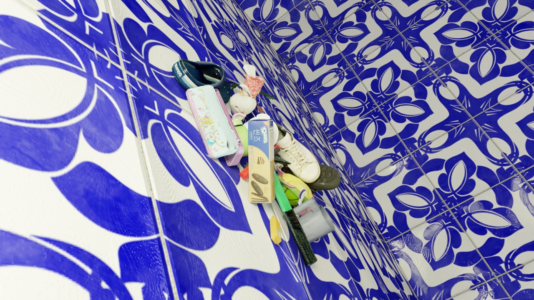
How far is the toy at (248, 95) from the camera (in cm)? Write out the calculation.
Opposite edges: (254, 66), (232, 119)
True span across the view ~ 17.6 cm
Span in pixels = sqrt((254 - 232)**2 + (119 - 66)**2) = 57 px
Focal length ~ 380 px
Distance from the camera = focal length * true span / span in pixels = 380 * 17.6 / 57 = 117.3 cm
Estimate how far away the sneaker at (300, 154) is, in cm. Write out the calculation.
Opposite edges: (278, 136), (319, 177)
True span across the view ~ 18.3 cm
Span in pixels = sqrt((319 - 278)**2 + (177 - 136)**2) = 58 px
Distance from the camera = focal length * true span / span in pixels = 380 * 18.3 / 58 = 119.9 cm
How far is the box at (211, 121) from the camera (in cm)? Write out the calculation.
Opposite edges: (199, 86), (232, 166)
True span across the view ~ 21.5 cm
Span in pixels = sqrt((232 - 199)**2 + (166 - 86)**2) = 87 px
Distance from the camera = focal length * true span / span in pixels = 380 * 21.5 / 87 = 93.9 cm
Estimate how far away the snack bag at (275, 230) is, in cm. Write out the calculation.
Opposite edges: (274, 215), (276, 244)
True span across the view ~ 7.2 cm
Span in pixels = sqrt((276 - 274)**2 + (244 - 215)**2) = 29 px
Distance from the camera = focal length * true span / span in pixels = 380 * 7.2 / 29 = 94.3 cm
